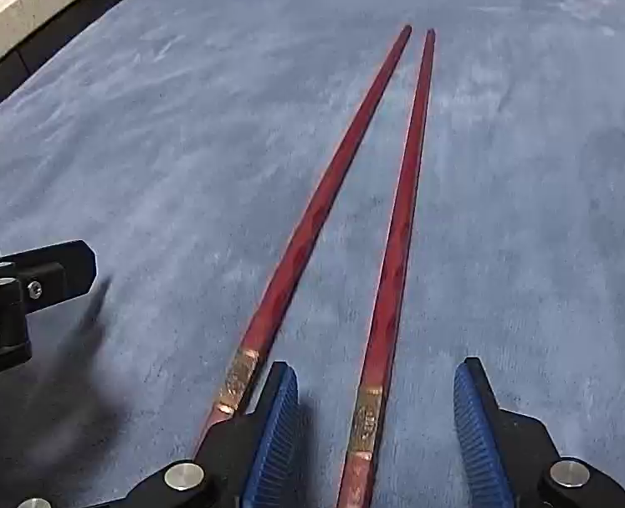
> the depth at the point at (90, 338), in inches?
7 inches
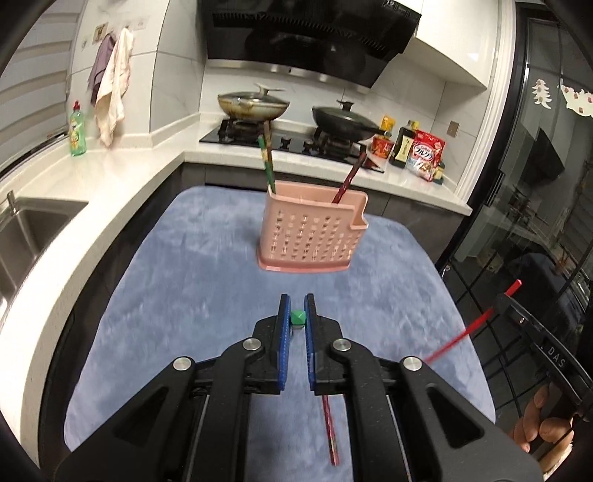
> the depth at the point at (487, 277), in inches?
73 inches
